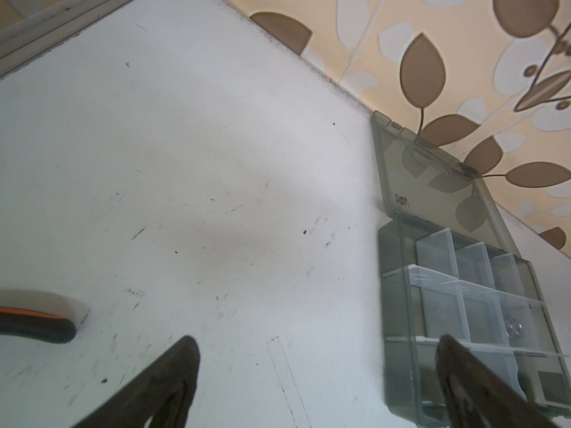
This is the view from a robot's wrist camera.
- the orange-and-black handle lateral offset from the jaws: Left: 17 centimeters
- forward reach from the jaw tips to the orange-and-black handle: 4 centimeters
